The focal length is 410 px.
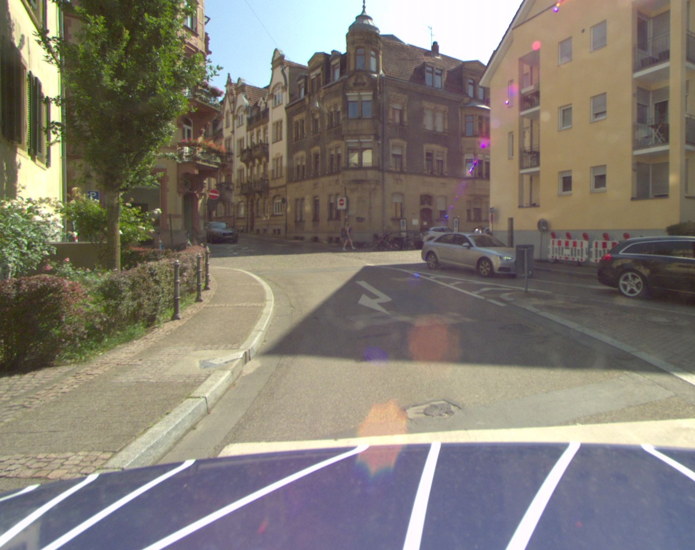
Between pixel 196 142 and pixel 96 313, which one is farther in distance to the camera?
pixel 196 142

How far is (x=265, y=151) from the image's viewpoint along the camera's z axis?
135 ft

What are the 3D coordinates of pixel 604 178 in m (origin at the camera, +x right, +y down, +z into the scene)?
(11.84, -4.36, 16.60)

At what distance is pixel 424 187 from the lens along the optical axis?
30.3 metres

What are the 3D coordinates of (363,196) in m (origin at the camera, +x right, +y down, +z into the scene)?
(1.31, -5.45, 28.51)

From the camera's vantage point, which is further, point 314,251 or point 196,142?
point 314,251

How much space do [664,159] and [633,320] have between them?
10236mm

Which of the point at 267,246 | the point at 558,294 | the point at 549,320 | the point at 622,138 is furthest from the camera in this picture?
the point at 267,246

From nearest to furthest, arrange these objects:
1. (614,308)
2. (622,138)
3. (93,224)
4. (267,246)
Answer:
(614,308)
(93,224)
(622,138)
(267,246)

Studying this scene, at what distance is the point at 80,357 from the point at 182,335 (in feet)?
4.40

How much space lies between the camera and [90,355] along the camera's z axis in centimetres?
566

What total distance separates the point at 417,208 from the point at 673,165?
19.8 meters

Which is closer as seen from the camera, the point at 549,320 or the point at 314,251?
the point at 549,320

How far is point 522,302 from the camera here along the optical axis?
8.20 metres

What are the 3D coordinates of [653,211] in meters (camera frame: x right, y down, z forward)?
(10.38, -2.08, 11.94)

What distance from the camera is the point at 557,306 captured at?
7818 millimetres

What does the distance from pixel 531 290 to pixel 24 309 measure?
9982mm

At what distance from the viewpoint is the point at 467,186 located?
104ft

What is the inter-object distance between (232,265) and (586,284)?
1389 cm

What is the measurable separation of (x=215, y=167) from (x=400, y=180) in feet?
39.3

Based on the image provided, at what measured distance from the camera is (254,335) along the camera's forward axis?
669cm

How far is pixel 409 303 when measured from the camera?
918 cm

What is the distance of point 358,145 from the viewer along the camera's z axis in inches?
1108
